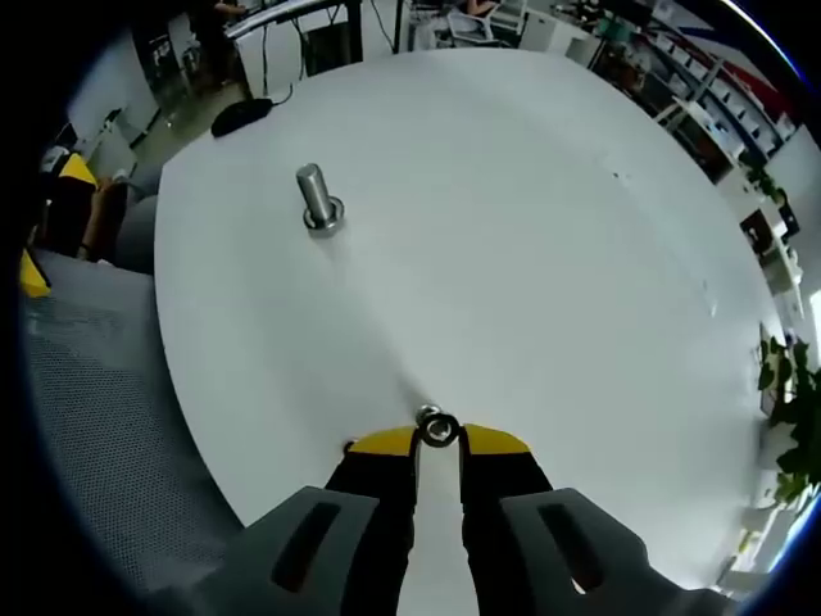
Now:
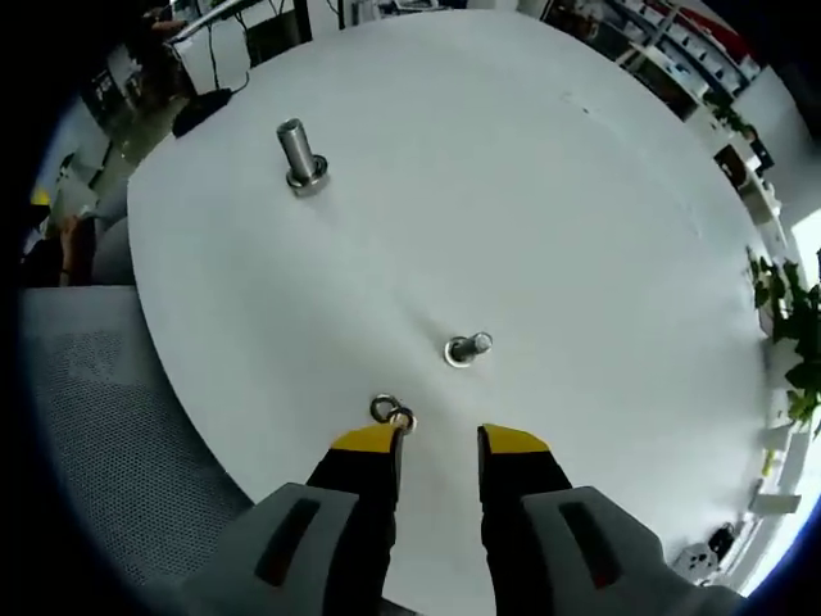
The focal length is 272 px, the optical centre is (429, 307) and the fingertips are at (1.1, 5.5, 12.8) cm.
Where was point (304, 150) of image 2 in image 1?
[321, 194]
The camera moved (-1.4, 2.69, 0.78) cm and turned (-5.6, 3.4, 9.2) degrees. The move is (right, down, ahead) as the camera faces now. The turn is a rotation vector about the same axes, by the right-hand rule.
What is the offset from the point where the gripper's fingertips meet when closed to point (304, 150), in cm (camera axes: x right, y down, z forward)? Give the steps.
Same point in image 1: (321, 194)
Lens distortion: too large to triangulate
Estimated depth ≈ 15.5 cm
Right of the camera ≈ -8.9 cm
Down from the camera ≈ -11.1 cm
From the fingertips = (right, down, depth) - fingertips = (-8.9, -11.1, 15.5) - (1.1, 5.5, 12.8) = (-10.0, -16.6, 2.7) cm
Would closing now pinch that exact spot? no
